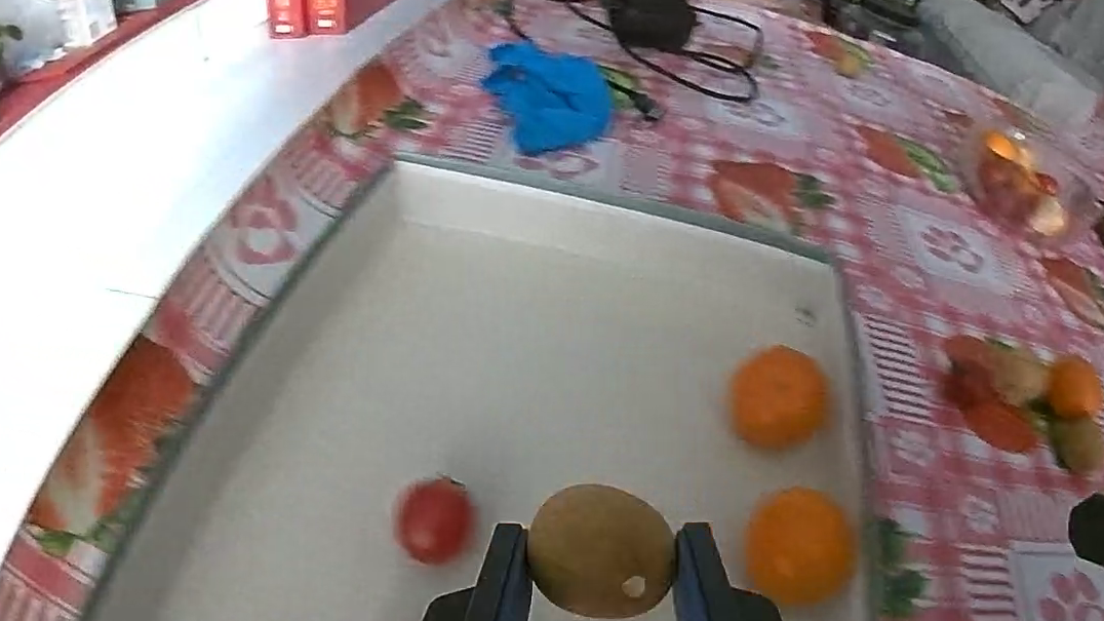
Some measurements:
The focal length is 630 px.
Jaw opening for the brown kiwi at (600, 548)? (Unit: centimeters)
3
How wide should I open the fingers to get around the red fruit at (435, 516)? (Unit: centimeters)
2
